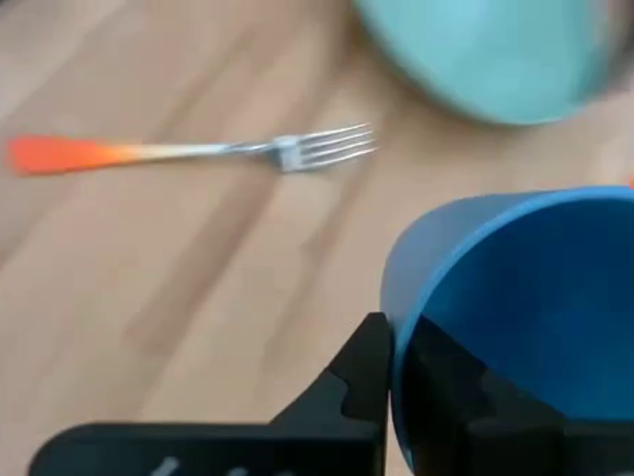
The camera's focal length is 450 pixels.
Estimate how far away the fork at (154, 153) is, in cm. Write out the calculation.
True span ≈ 21.9 cm
Endpoints: (10, 159), (374, 145)
Apparent span = √((374 - 10)² + (159 - 145)²) = 364 px
Distance = focal length · true span / apparent span = 450 · 21.9 / 364 = 27.1 cm
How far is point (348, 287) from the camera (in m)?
0.29
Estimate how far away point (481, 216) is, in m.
0.10
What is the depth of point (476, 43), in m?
0.39
